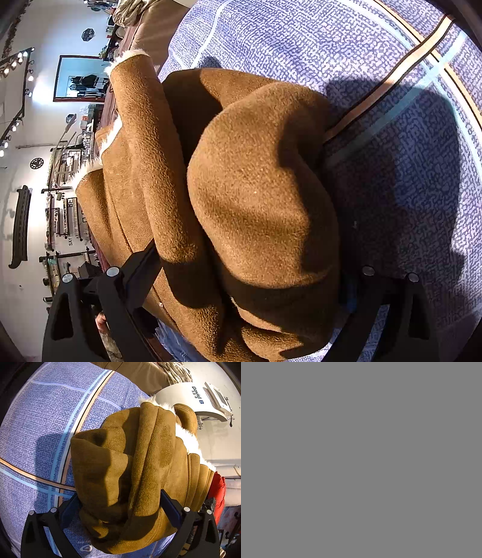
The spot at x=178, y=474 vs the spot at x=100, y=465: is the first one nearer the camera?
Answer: no
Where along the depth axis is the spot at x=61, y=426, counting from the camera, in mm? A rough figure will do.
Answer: It's about 120 mm away.
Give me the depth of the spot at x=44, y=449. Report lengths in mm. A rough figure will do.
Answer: That's 106 mm.
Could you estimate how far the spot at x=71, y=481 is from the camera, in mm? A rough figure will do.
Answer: I'd estimate 131 mm.
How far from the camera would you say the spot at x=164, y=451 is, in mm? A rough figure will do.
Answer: Approximately 98 mm.
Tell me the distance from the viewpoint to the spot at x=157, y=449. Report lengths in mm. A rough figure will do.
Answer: Looks like 95 mm.
